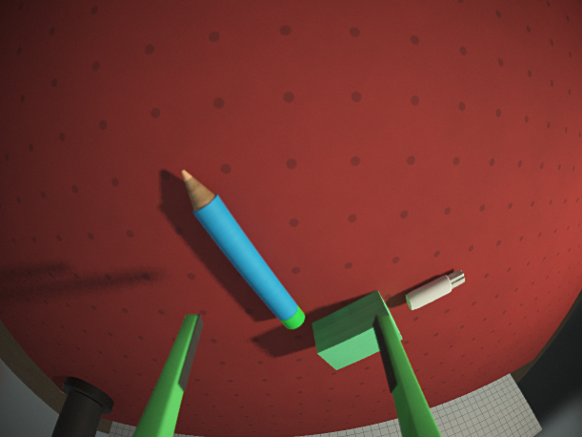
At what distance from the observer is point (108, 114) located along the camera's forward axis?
125 millimetres

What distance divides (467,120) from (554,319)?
0.496 metres

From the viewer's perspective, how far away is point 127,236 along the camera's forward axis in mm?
162

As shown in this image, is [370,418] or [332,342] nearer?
[332,342]

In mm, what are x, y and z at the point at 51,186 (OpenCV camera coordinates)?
(-174, -23, 139)

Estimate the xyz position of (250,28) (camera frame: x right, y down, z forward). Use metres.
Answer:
(-0.021, -0.099, 0.114)

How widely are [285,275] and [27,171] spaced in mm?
218

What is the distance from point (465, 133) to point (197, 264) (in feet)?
0.673

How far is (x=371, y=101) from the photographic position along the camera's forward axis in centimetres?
13.6

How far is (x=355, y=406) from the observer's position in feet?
1.012

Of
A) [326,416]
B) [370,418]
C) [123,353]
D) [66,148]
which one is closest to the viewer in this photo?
[66,148]

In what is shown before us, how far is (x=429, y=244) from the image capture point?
0.606ft

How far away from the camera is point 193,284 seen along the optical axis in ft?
0.603

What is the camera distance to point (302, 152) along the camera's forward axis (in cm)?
14.7

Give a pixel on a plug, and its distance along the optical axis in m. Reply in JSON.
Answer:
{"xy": [434, 289], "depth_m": 0.192}

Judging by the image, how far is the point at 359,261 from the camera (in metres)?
0.185

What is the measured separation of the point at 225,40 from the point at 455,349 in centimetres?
38.9

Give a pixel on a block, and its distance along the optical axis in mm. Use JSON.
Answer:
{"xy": [350, 331], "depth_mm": 183}

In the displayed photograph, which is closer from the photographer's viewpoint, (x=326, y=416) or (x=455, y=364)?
(x=455, y=364)

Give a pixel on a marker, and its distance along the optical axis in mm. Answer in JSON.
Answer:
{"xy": [242, 252], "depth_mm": 155}
